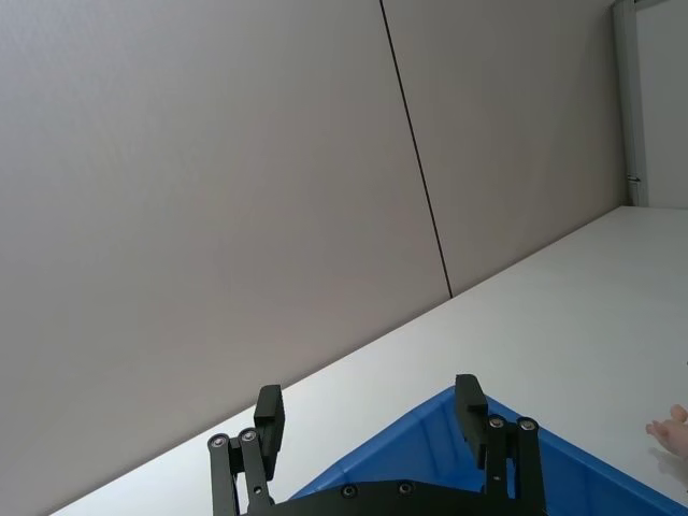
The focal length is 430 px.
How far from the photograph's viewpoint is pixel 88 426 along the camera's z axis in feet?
1.439

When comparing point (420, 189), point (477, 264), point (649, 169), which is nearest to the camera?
point (420, 189)

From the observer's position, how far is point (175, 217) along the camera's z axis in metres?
0.458

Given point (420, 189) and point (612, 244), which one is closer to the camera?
point (420, 189)

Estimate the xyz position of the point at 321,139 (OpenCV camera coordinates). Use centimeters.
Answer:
(-3.0, -13.9, 52.6)

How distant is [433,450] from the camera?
0.332 m

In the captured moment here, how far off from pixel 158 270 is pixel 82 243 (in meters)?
0.076

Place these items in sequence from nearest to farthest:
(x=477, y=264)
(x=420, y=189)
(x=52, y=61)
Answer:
(x=52, y=61) < (x=420, y=189) < (x=477, y=264)

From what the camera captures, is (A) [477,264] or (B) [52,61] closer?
(B) [52,61]

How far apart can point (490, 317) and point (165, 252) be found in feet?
1.405

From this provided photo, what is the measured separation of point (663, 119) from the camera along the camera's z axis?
703 millimetres

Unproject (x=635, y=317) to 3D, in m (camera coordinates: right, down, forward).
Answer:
(0.346, 0.079, 0.501)

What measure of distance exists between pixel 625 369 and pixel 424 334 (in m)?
0.242

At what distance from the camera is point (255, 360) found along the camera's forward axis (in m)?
0.517

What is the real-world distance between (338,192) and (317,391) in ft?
0.822

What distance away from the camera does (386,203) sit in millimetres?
580

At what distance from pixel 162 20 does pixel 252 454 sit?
0.451 meters

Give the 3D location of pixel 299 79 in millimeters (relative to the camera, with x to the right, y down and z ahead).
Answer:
(-55, -206, 505)

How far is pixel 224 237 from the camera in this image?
1.587 feet

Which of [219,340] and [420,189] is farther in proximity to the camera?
[420,189]

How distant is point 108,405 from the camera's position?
1.460 feet

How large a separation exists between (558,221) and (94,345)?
73.1cm

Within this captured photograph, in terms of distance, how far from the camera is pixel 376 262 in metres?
0.583
